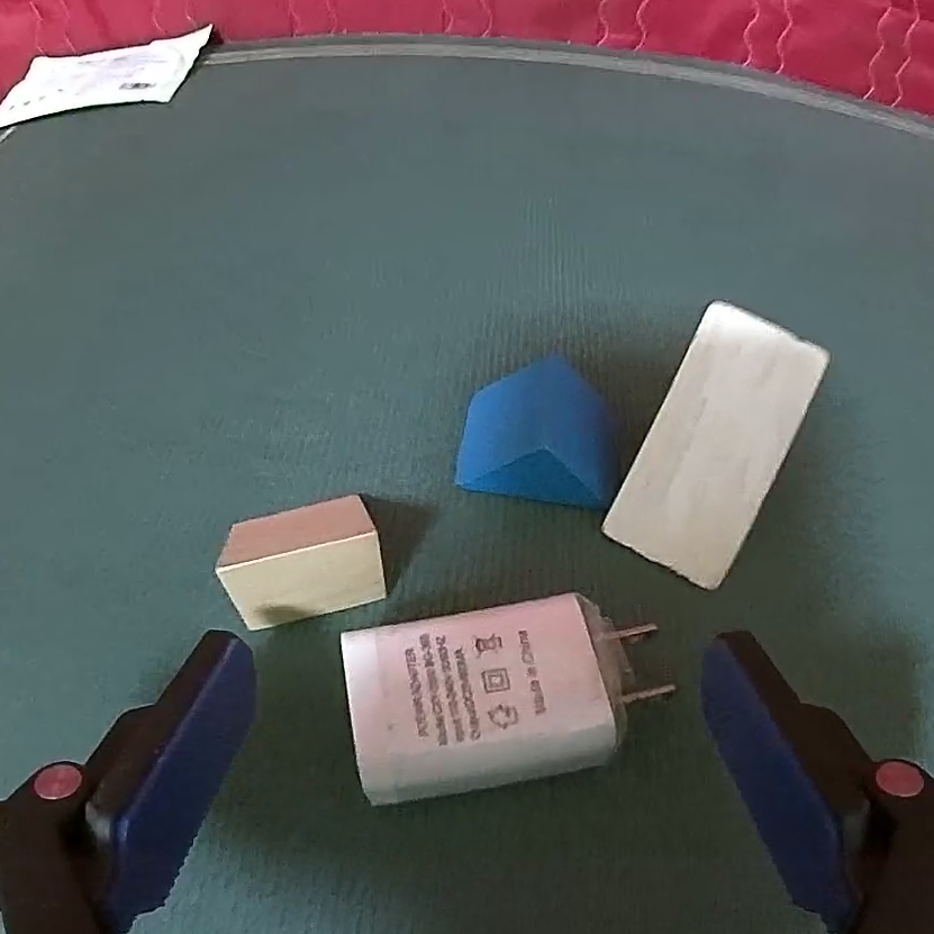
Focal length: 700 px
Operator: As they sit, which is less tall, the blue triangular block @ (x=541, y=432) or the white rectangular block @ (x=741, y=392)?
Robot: the blue triangular block
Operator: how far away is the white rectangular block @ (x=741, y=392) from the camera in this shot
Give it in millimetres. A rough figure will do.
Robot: 143 millimetres
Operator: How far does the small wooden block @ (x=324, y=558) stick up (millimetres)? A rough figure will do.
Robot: 21 millimetres
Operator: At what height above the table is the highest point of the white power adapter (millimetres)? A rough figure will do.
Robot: 23 millimetres
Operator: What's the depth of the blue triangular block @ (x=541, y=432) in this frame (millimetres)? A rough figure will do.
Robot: 152 millimetres
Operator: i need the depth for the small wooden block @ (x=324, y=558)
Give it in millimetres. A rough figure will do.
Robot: 129 millimetres
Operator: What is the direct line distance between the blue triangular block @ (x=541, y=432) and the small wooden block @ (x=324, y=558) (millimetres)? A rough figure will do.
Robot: 54 millimetres
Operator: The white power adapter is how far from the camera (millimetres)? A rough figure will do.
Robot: 109 millimetres
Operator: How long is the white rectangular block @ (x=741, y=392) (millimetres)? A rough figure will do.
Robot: 58 millimetres
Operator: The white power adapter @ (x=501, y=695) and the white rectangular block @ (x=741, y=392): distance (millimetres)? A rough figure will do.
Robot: 82 millimetres
